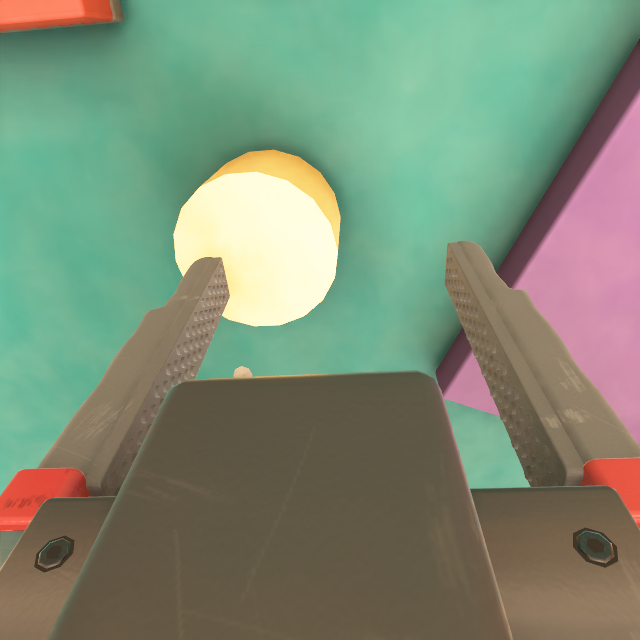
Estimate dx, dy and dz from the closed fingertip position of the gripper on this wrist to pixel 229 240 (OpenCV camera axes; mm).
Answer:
(-42, -14, 16)

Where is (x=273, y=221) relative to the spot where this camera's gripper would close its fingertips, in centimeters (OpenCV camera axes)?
(-2.3, -2.0, 1.1)

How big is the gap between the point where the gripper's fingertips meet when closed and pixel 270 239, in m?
0.03

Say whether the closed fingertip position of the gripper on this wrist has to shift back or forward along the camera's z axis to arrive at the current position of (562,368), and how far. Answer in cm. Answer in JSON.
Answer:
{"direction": "back", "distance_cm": 7.1}

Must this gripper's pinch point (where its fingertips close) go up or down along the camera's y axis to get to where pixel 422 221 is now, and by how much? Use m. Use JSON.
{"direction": "up", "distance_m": 0.032}

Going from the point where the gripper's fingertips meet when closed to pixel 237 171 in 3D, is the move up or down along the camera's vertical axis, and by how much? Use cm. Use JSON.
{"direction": "up", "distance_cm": 4.0}

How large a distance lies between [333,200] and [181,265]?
7.5cm

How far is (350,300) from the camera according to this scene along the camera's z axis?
0.26 metres

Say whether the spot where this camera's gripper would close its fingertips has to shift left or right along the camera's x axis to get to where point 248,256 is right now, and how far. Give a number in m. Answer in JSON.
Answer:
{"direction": "left", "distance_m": 0.035}

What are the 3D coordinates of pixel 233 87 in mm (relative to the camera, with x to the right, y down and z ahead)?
(-39, -105, 204)

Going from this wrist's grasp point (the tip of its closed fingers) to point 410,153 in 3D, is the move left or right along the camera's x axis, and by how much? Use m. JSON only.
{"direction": "right", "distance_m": 0.038}

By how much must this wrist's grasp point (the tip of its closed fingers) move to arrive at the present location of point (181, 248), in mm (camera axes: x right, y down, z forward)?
(-64, -12, 23)

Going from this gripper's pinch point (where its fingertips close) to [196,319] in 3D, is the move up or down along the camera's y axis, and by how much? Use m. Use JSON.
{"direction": "down", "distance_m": 0.018}

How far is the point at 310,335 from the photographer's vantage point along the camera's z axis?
27.0cm

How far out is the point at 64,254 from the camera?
0.830 ft

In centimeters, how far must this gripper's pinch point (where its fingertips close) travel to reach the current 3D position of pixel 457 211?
9.4

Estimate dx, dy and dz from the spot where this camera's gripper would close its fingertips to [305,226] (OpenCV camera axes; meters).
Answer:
(-0.011, -0.019, 0.013)

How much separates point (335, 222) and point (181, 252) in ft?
0.22

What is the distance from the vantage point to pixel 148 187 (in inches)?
9.07

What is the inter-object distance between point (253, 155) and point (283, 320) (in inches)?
2.98
